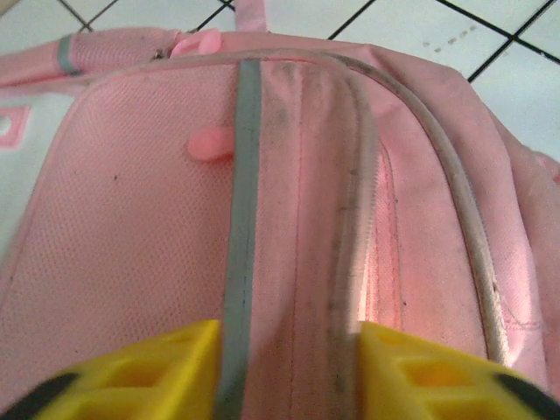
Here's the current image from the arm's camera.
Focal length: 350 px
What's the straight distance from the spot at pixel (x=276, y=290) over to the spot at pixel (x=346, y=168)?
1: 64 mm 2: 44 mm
2
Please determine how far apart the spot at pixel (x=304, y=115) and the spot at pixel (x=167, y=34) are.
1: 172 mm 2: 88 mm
1
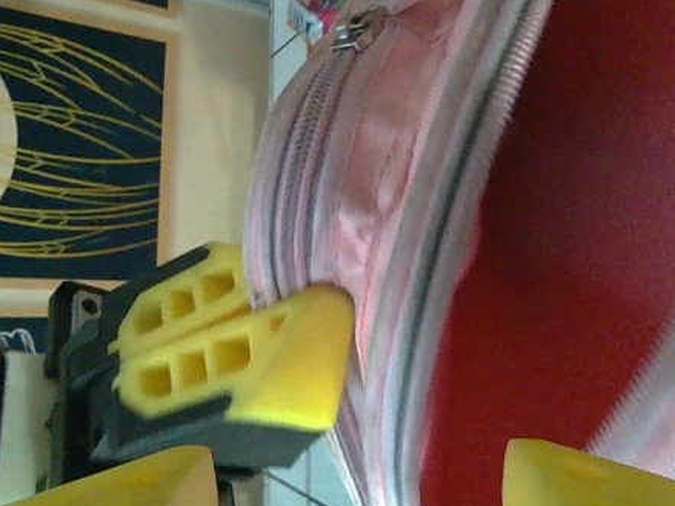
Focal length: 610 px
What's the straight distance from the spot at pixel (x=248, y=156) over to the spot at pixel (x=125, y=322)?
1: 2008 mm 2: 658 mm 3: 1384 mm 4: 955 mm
2
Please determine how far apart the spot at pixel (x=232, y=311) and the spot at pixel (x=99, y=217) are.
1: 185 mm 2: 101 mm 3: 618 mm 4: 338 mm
3
